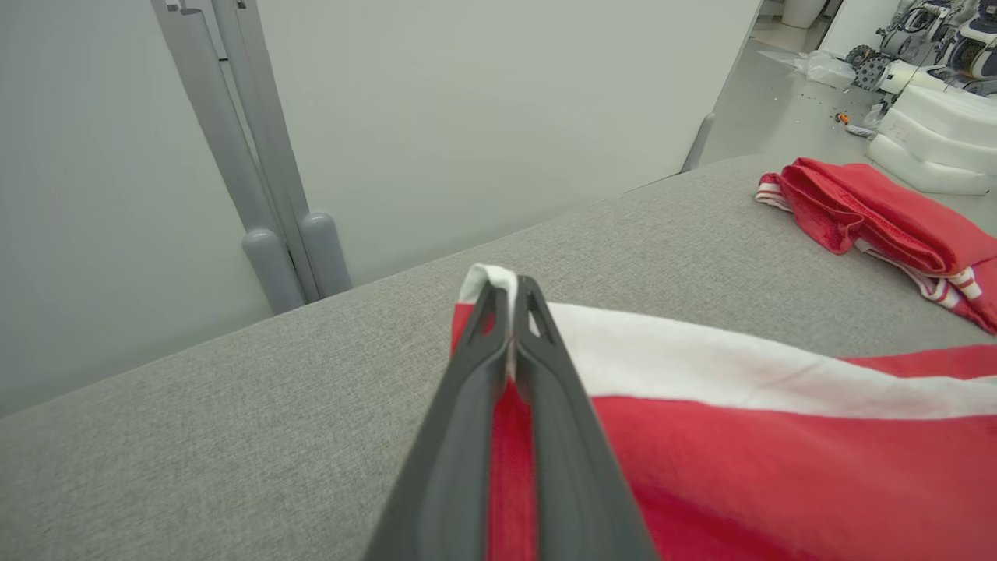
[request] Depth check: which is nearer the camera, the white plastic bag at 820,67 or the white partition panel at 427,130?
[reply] the white partition panel
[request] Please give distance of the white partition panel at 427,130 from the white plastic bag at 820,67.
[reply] 349.0 centimeters
